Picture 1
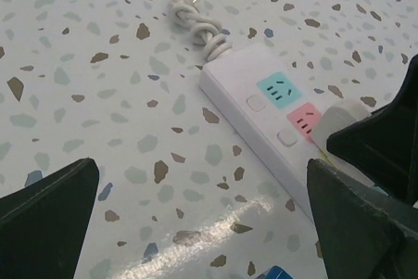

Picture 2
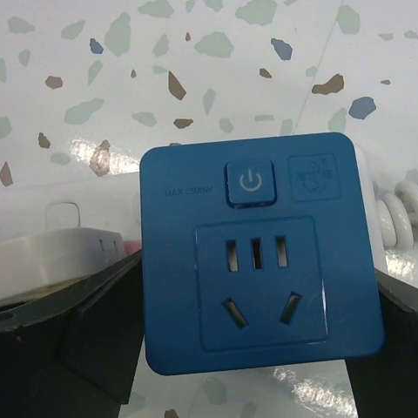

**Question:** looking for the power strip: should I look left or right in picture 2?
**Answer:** left

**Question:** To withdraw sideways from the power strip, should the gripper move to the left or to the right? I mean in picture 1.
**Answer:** left

